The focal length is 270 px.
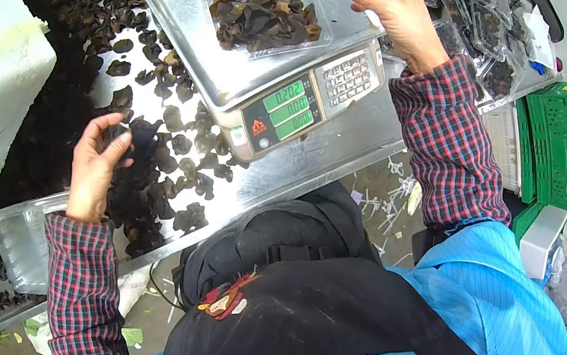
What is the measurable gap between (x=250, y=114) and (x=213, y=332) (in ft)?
1.06

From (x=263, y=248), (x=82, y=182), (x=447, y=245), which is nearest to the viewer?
(x=447, y=245)

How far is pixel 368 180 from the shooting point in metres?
1.46

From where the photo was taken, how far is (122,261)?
0.44 meters

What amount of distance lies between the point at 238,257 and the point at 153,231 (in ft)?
0.68

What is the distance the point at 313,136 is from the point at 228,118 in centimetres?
18.5

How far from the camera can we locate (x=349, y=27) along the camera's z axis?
1.321ft

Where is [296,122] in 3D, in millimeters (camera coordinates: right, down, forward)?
(23, -96, 475)

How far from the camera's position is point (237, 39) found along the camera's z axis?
33.6 centimetres

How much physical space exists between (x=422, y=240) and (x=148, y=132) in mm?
449

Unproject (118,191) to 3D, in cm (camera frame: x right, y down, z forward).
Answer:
(-28.6, 1.7, 41.3)

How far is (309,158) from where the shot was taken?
532mm

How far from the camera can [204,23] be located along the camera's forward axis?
34.5 centimetres

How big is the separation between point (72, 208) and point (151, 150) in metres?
0.21

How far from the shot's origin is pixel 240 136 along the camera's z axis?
431 mm

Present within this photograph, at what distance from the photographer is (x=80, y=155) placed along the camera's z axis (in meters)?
0.26

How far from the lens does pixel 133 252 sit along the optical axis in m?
0.45

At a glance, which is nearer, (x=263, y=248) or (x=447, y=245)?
(x=447, y=245)

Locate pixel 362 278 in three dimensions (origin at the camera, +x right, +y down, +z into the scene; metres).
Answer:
(0.066, 0.082, 0.208)

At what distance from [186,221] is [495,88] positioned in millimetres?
895

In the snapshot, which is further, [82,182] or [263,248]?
[263,248]

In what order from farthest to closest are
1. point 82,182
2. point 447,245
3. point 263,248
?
1. point 263,248
2. point 82,182
3. point 447,245
